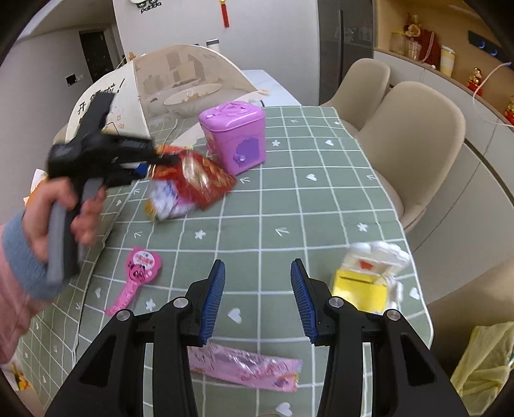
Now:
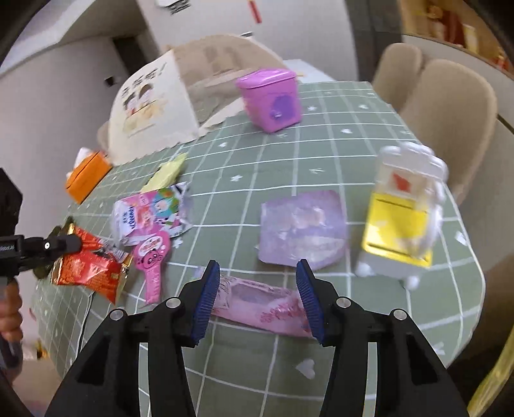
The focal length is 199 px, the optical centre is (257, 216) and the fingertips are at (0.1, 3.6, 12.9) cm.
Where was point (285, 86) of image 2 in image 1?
[251, 129]
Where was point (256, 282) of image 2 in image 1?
[235, 350]
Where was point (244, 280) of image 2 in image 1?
[225, 348]
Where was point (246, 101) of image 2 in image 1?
[209, 138]
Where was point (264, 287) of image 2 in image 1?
[242, 354]
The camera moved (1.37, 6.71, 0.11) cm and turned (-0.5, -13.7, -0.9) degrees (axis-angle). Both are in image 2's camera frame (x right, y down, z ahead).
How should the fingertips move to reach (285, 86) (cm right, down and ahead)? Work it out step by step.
In image 1: (251, 129)
Lens distortion: too large to triangulate
Estimated depth ≈ 23.8 cm
Right of the camera ≈ 4.0 cm
Down from the camera ≈ -18.5 cm
Offset = (right, down, depth) - fingertips = (4.0, -18.5, 23.8) - (0.1, 3.6, 12.9) = (3.9, -22.1, 10.9) cm
Between the fingers? no
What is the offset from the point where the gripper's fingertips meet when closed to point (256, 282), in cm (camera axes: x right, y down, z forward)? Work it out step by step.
In image 1: (235, 350)
Lens distortion: too large to triangulate
Estimated depth ≈ 14.5 cm
Right of the camera ≈ -0.1 cm
Down from the camera ≈ 5.0 cm
Offset = (right, down, depth) - fingertips = (-0.1, 5.0, 14.5) - (0.1, 3.6, 12.9) = (-0.2, 1.4, 1.6) cm
Between the fingers? maybe
